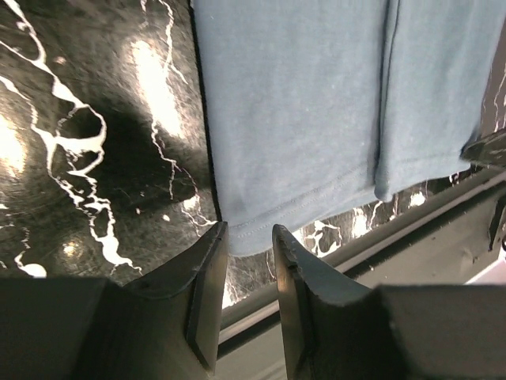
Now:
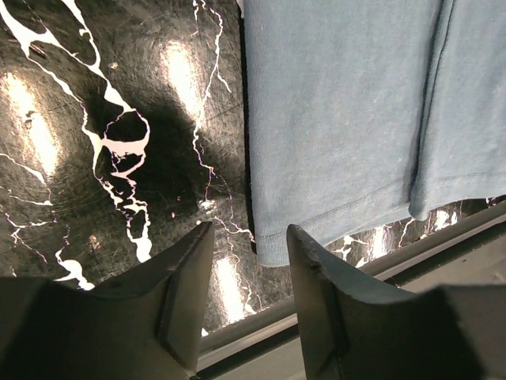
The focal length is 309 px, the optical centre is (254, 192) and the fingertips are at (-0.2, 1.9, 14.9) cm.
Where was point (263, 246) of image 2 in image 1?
[232, 236]
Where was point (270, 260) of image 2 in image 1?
[241, 250]
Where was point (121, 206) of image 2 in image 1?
[82, 205]
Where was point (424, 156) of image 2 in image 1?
[385, 139]
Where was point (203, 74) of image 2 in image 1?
[157, 66]
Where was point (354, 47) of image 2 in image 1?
[308, 34]
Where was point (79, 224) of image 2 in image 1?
[38, 226]
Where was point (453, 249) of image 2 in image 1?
[422, 228]
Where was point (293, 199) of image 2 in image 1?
[259, 188]
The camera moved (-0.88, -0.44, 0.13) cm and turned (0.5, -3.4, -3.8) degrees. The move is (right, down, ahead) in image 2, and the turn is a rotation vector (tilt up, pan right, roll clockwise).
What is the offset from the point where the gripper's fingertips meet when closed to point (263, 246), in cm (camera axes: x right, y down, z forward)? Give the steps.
In image 1: (232, 236)
Lens distortion: small
Corrected for the turn = (232, 236) rotated by (-0.5, 3.4, 3.8) degrees = (247, 238)
Shift in x = 247 - 263 = -16 px
Pixels from centre = 247 - 254 = -7 px
Depth = (focal length * move right - pixels from centre * move ahead) / shift = (309 * (-0.88) - (-7) * 0.13) / (-16) = (-271.92 - (-0.91)) / (-16) = -271.01 / (-16) = 16.9 cm
Right of the camera = (x - centre x) * depth / focal length = (263 - 254) * 16.9 / 309 = 0.5 cm
Down from the camera = (y - centre y) * depth / focal length = (246 - 192) * 16.9 / 309 = 3.0 cm
From the fingertips = (right, down, depth) - fingertips = (0.5, 3.0, 16.9) - (-0.2, 1.9, 14.9) = (0.7, 1.1, 2.0) cm
Would closing now pinch that exact spot? no
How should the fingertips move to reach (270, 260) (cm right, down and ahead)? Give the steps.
In image 1: (241, 250)
Lens distortion: small
Corrected for the turn = (241, 250) rotated by (-0.5, 3.4, 3.8) degrees = (255, 252)
Shift in x = 255 - 270 = -15 px
Pixels from centre = 255 - 254 = 1 px
Depth = (focal length * move right - pixels from centre * move ahead) / shift = (309 * (-0.88) - 1 * 0.13) / (-15) = (-271.92 - 0.13) / (-15) = -272.05 / (-15) = 18.1 cm
Right of the camera = (x - centre x) * depth / focal length = (270 - 254) * 18.1 / 309 = 0.9 cm
Down from the camera = (y - centre y) * depth / focal length = (260 - 192) * 18.1 / 309 = 4.0 cm
From the fingertips = (right, down, depth) - fingertips = (0.9, 4.0, 18.1) - (-0.2, 1.9, 14.9) = (1.1, 2.1, 3.2) cm
Would closing now pinch that exact spot? no
